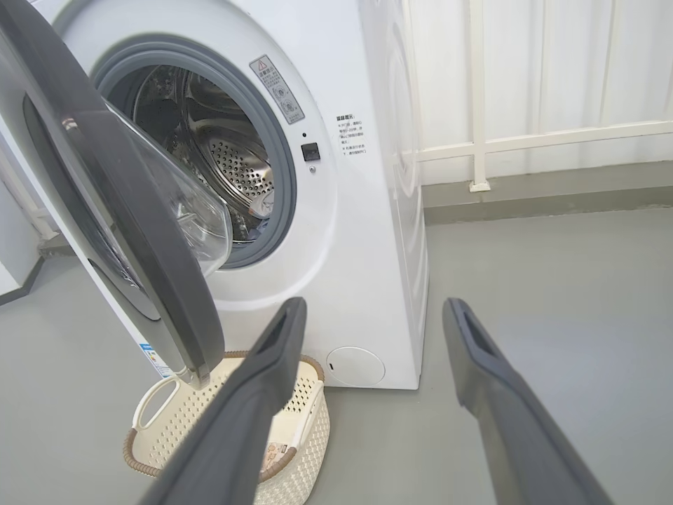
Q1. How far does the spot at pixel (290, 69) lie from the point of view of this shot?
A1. Approx. 40.1 cm

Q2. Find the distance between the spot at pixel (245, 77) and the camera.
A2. Approx. 42.4 cm

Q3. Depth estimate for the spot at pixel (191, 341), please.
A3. Approx. 28.3 cm

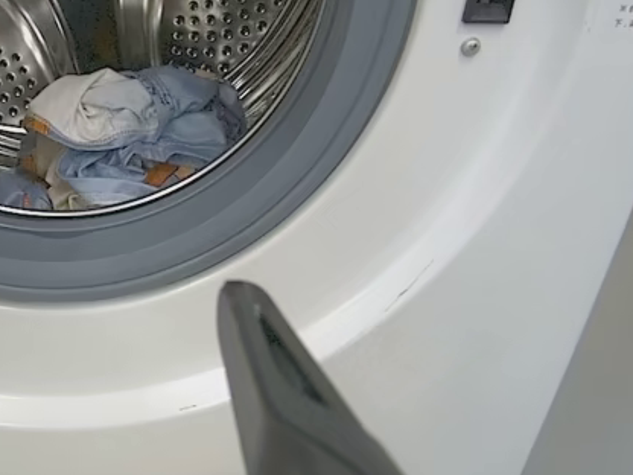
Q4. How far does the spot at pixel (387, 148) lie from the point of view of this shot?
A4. Approx. 39.1 cm

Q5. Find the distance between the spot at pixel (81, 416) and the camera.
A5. Approx. 42.0 cm

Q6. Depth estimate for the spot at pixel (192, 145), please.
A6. Approx. 51.1 cm

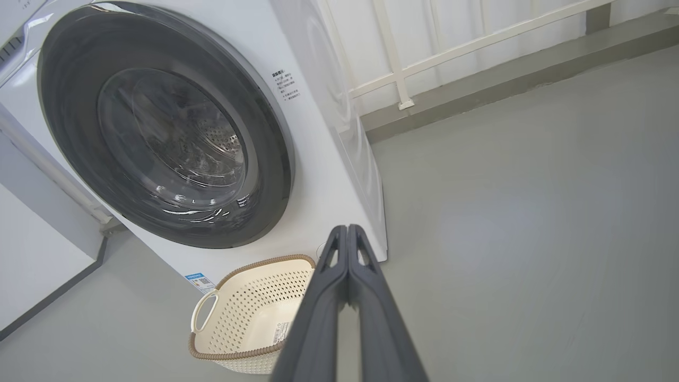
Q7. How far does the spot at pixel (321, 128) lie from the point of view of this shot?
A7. Approx. 45.1 cm

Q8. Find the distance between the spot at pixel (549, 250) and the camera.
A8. Approx. 51.4 cm

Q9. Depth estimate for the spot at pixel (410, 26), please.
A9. Approx. 106.8 cm

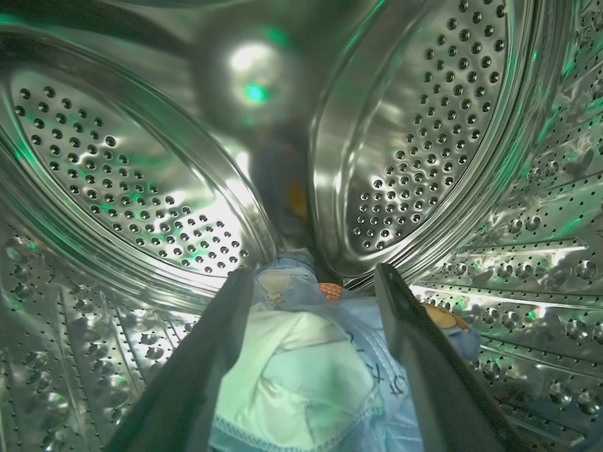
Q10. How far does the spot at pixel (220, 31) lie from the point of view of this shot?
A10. Approx. 23.2 cm

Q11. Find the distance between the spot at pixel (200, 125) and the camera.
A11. Approx. 26.9 cm

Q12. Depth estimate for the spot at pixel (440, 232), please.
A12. Approx. 32.0 cm

